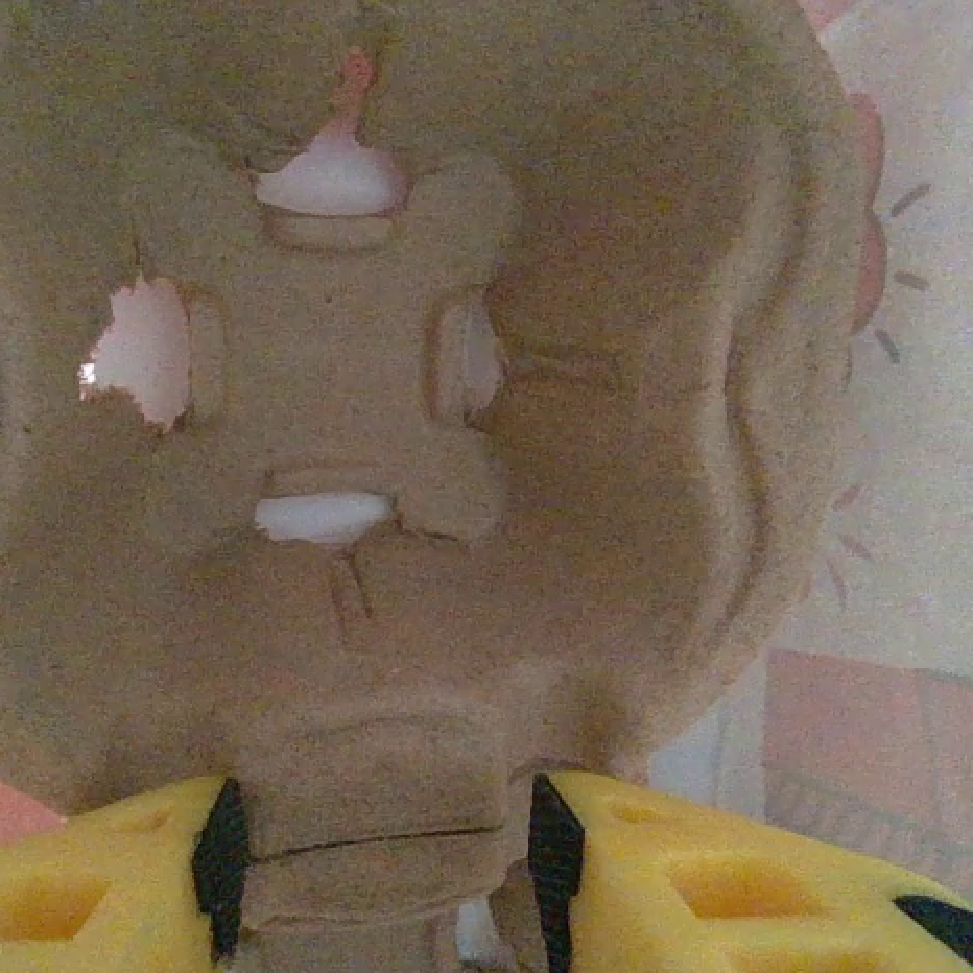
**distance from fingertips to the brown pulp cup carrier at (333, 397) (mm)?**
54

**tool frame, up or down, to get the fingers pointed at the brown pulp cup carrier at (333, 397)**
up

